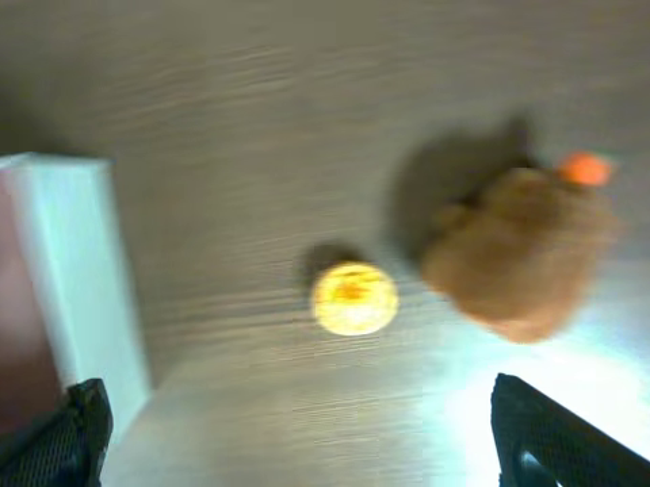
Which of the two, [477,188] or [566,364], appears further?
[566,364]

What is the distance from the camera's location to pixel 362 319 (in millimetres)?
318

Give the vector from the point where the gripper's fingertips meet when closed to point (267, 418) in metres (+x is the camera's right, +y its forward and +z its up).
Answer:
(-0.039, 0.257, -0.107)

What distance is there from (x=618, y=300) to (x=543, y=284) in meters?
0.135

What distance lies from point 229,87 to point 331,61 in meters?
0.075

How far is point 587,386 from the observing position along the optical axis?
354 millimetres

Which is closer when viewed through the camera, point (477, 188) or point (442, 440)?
point (477, 188)

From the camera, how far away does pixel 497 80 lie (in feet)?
1.041

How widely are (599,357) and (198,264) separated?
314 mm

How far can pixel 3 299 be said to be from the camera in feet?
1.079

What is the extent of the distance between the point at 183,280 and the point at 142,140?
0.110m

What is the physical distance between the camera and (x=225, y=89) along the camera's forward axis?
31.3 centimetres

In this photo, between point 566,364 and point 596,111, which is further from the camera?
point 566,364

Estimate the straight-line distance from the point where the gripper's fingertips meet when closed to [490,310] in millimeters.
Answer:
206

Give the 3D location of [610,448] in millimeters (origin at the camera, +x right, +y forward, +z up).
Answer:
(42, 68, -30)

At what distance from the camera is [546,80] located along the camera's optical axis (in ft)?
1.044

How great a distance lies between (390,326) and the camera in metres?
0.342

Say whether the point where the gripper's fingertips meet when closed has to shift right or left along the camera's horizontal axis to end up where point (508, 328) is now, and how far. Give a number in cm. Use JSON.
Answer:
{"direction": "right", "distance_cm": 11.7}

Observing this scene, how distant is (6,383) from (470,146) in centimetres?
41.1

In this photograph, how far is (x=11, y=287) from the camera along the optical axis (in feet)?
1.075

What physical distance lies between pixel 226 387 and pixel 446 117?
0.265m

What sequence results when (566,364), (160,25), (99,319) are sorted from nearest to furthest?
(99,319) < (160,25) < (566,364)

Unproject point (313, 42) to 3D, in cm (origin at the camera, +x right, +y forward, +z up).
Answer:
(-0.9, 31.0, 14.2)

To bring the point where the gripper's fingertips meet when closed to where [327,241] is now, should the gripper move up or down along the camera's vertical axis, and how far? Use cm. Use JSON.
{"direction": "up", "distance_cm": 3.6}

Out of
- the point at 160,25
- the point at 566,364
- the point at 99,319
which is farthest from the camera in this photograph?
the point at 566,364

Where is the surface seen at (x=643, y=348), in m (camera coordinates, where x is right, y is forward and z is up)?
(0.239, 0.350, -0.079)

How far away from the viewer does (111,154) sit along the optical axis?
31.7cm
